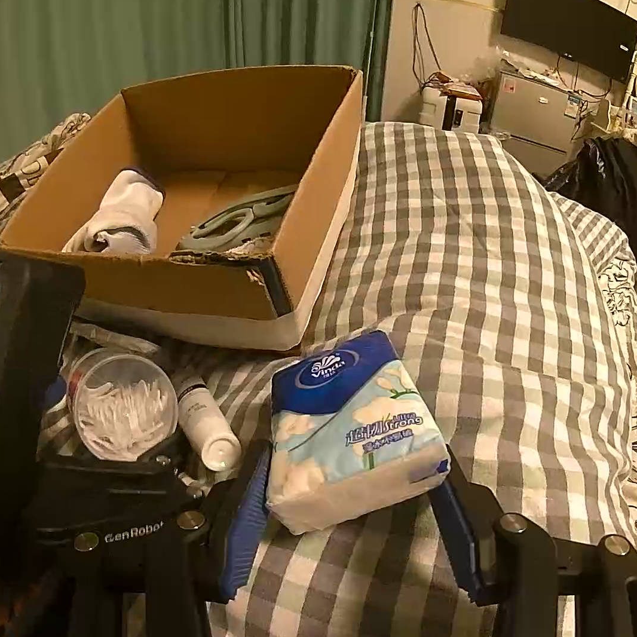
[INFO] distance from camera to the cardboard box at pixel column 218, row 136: 26.8 cm
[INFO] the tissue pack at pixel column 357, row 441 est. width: 4.8 cm
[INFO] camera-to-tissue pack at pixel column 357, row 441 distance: 10.0 cm
